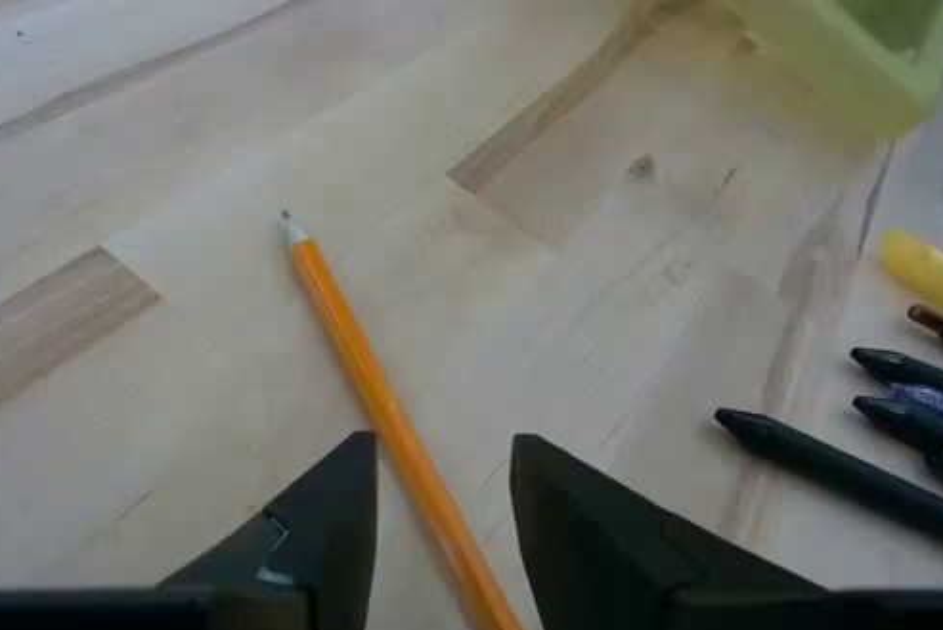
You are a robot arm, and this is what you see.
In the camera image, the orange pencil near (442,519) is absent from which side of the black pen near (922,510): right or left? Right
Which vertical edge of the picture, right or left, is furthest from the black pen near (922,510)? Left
